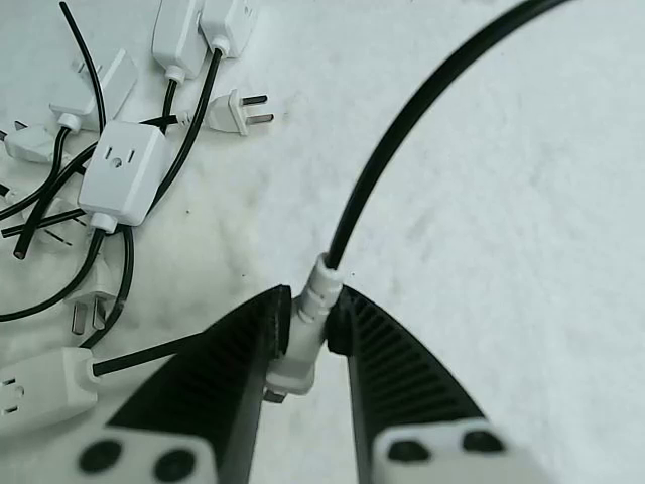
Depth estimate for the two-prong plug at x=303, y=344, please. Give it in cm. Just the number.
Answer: 13.8
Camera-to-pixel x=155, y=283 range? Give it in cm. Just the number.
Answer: 23.2
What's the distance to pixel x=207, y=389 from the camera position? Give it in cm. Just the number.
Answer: 9.2
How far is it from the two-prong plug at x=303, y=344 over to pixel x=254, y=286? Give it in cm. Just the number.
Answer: 9.3
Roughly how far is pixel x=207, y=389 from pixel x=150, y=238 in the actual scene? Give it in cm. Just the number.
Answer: 16.6
